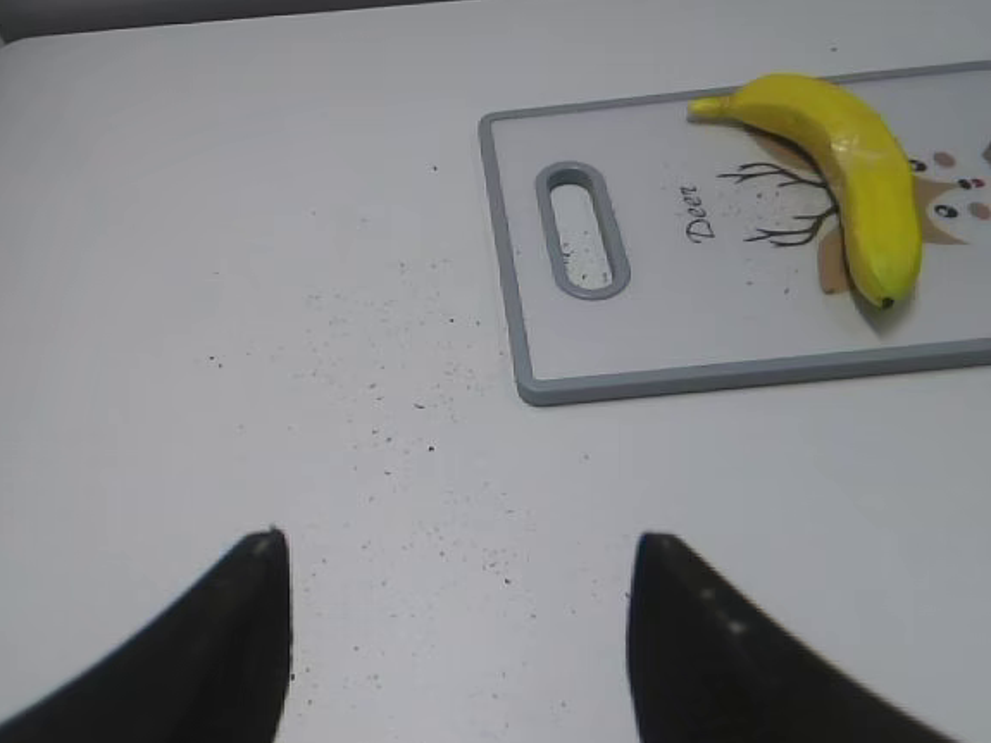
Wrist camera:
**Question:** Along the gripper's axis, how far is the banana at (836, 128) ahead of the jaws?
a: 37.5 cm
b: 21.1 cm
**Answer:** a

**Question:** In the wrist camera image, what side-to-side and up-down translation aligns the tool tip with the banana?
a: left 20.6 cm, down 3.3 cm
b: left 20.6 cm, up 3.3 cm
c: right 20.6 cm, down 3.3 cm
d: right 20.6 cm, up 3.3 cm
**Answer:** d

